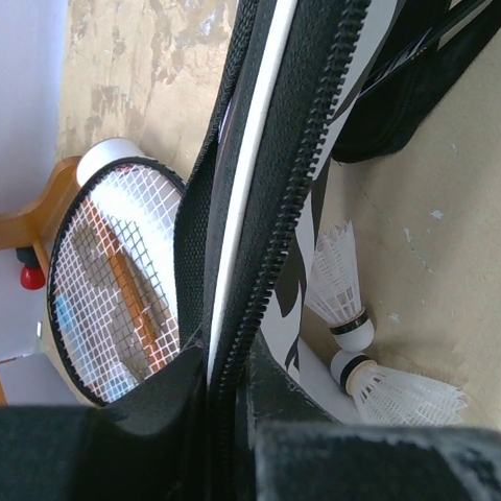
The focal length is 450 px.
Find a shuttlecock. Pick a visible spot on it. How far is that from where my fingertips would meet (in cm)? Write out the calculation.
Where the fingertips would meet: pixel (234, 330), depth ≈ 14.8 cm
Shuttlecock: pixel (400, 399), depth ≈ 27.1 cm
Ahead = object depth - fingertip depth = 27.1 - 14.8 = 12.3 cm
Right of the fingertips ≈ 9.4 cm
Down from the fingertips ≈ 6.3 cm
Distance = √(ahead² + right² + down²) = √(12.3² + 9.4² + 6.3²) = 16.7 cm
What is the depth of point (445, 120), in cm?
24.5
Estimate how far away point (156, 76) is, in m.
0.407
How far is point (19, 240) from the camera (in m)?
0.564
